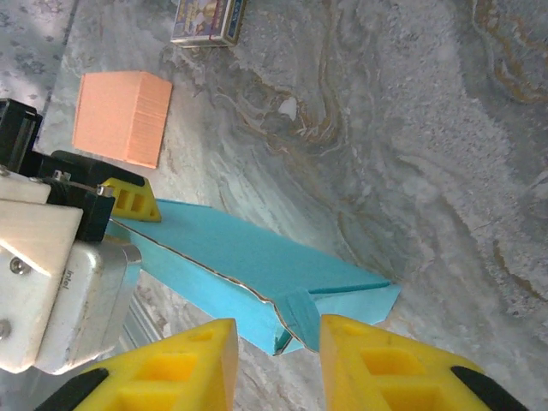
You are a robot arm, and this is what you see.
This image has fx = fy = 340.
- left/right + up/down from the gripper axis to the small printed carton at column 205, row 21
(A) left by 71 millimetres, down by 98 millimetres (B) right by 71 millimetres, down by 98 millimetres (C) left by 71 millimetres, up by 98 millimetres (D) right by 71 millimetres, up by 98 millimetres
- C
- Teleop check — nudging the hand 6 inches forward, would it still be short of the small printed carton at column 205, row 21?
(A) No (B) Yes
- B
